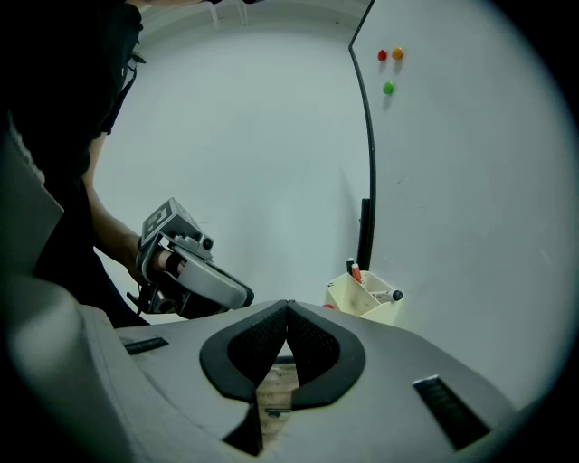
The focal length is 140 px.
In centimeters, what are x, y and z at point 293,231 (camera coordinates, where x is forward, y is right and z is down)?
(70.5, 1.9, 0.7)

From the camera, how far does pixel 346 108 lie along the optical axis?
661 millimetres

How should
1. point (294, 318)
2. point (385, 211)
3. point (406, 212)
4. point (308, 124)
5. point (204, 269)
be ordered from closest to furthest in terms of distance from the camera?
point (294, 318), point (204, 269), point (406, 212), point (385, 211), point (308, 124)

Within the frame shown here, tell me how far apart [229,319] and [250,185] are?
26.77 inches

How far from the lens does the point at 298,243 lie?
0.71 meters

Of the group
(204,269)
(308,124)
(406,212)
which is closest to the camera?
(204,269)

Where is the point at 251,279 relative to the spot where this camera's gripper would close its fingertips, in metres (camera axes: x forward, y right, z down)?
(0.603, -0.205, 0.218)

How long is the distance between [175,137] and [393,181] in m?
1.08

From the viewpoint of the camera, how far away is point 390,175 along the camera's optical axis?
21.4cm

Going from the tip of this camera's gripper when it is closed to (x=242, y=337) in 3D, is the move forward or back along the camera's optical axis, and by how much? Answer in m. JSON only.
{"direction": "back", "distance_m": 0.050}

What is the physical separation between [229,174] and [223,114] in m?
0.40

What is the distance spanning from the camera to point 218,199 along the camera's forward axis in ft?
2.15

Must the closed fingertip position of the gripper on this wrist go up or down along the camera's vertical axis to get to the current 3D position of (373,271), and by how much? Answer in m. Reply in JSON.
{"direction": "down", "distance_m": 0.037}

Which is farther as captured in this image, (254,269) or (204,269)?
(254,269)

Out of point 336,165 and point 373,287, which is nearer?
point 373,287

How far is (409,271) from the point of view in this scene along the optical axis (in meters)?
0.17

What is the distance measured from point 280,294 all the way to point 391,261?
0.65 meters

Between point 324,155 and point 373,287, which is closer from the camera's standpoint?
point 373,287

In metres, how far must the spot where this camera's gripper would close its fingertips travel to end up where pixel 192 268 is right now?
0.09

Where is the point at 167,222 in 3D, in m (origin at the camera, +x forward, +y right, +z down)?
(0.130, -0.144, -0.010)

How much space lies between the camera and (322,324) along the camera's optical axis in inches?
2.76

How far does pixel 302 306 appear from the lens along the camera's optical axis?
9.7 centimetres

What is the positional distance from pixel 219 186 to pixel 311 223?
523mm

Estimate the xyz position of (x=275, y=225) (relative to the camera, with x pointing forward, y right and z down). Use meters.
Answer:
(0.694, -0.074, -0.025)

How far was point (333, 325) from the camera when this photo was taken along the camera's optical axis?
0.218ft

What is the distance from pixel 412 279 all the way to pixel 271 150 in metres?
0.76

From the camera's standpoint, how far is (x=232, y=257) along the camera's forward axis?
68.9 cm
